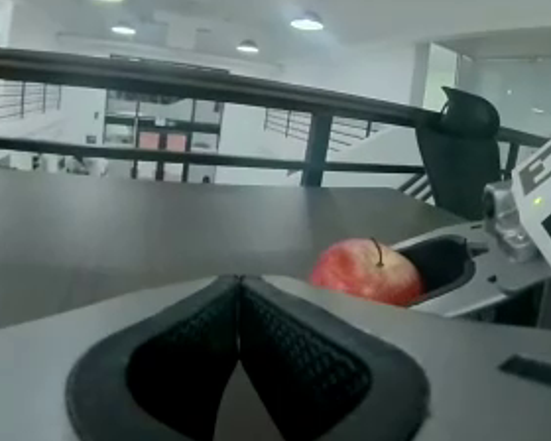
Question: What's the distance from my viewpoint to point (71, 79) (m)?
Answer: 0.547 m.

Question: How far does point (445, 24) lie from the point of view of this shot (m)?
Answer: 3.154 m.

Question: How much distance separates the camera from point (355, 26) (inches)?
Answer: 187.5 in.

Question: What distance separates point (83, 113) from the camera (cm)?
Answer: 620.8 cm.

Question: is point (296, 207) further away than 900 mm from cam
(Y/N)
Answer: N.

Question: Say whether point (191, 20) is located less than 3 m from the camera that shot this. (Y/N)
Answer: N.

